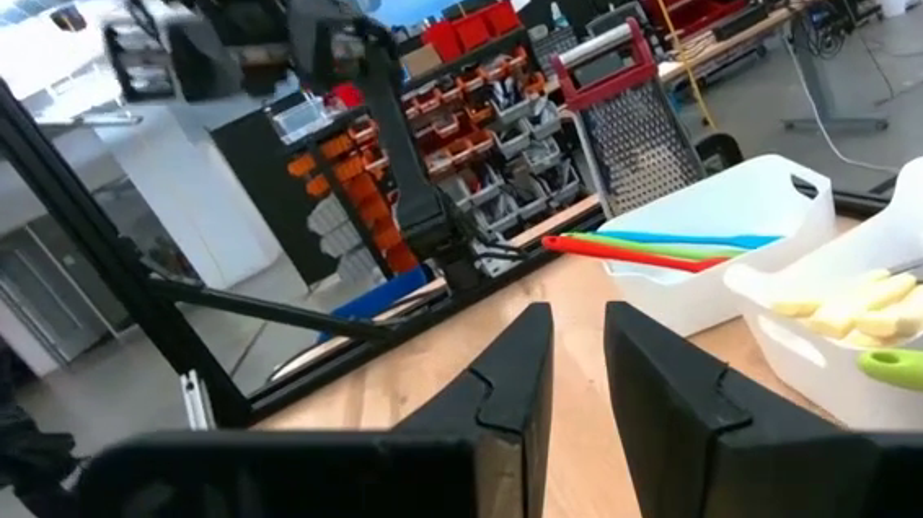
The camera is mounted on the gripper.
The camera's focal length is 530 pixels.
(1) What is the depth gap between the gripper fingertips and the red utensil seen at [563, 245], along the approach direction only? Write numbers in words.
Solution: Thirty-six centimetres.
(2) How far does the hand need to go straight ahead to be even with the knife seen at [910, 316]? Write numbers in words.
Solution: Twelve centimetres.
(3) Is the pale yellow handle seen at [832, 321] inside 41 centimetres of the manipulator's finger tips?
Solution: Yes.
